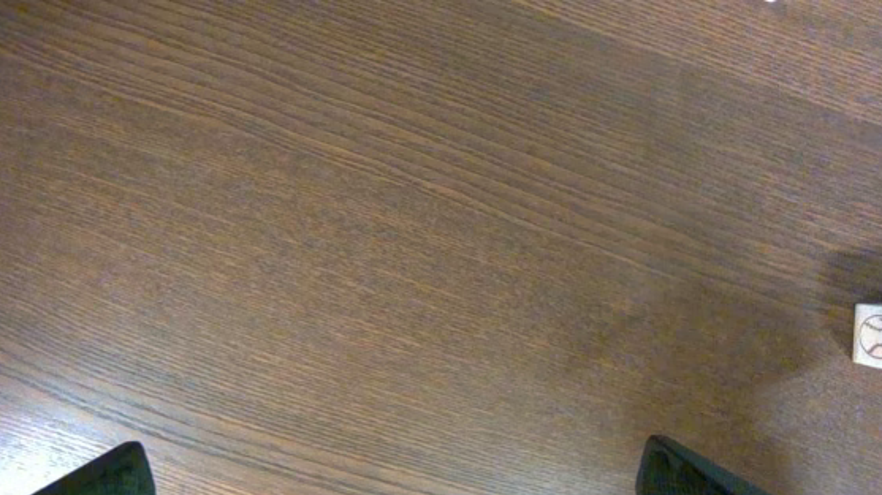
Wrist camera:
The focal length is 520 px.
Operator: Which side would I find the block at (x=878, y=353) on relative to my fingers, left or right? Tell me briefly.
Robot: For alignment with the block at (x=878, y=353), the direction of travel is right.
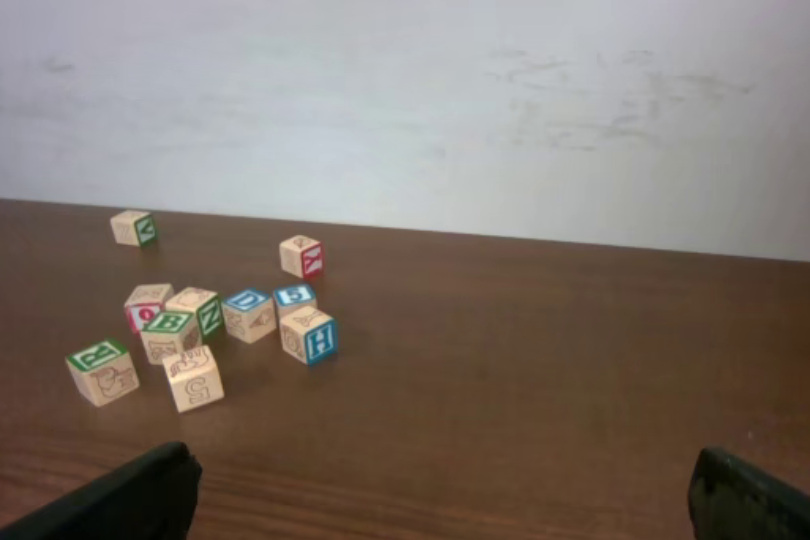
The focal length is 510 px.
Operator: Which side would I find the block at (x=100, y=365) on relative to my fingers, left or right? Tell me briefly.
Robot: For alignment with the block at (x=100, y=365), the direction of travel is left.
